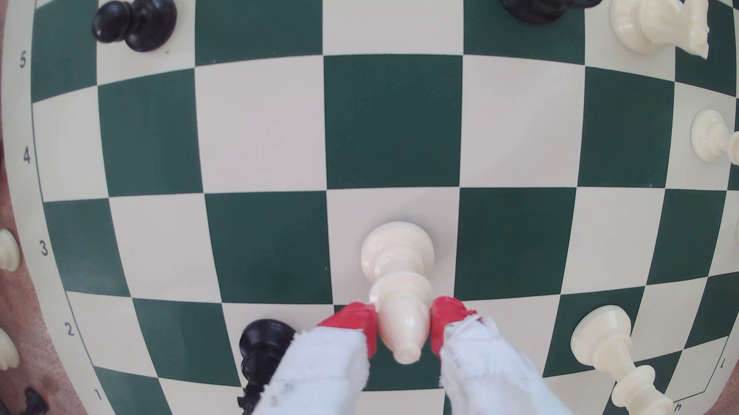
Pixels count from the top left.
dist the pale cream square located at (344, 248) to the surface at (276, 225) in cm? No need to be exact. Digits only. 2
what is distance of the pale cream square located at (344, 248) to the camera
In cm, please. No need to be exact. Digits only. 14
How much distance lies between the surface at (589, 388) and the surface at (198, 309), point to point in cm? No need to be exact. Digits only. 15
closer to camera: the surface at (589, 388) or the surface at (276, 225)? surface at (276, 225)
